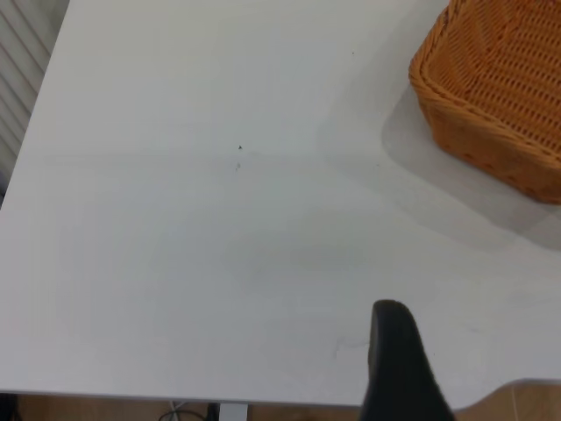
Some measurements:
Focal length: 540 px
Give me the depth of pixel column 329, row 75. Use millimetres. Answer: The depth is 544 millimetres.
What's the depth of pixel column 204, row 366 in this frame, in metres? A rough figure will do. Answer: About 0.42 metres from the camera.
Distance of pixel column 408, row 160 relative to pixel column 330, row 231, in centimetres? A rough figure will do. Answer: The distance is about 10 centimetres.
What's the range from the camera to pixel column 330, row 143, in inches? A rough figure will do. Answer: It's roughly 20 inches from the lens.
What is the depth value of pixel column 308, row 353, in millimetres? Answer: About 415 millimetres.
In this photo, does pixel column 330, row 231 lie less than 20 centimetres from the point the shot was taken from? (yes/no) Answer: no
